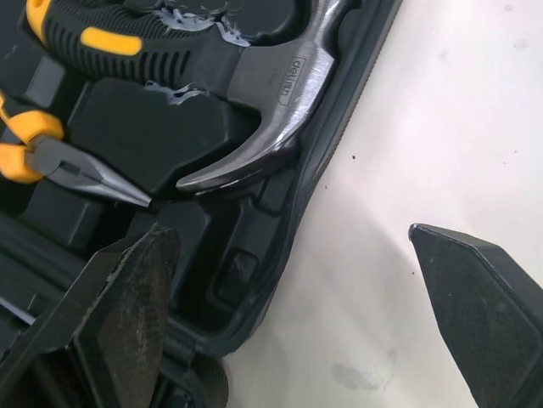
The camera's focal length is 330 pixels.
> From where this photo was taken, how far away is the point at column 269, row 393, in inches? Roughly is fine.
5 inches or so.
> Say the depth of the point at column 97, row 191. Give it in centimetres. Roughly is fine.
Maybe 14 centimetres.
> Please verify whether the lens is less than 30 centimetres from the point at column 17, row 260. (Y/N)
Y
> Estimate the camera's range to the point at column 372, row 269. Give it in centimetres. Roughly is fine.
Roughly 13 centimetres from the viewpoint.
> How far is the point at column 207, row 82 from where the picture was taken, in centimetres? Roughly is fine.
Somewhere near 14 centimetres.
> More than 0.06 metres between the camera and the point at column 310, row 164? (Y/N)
Y
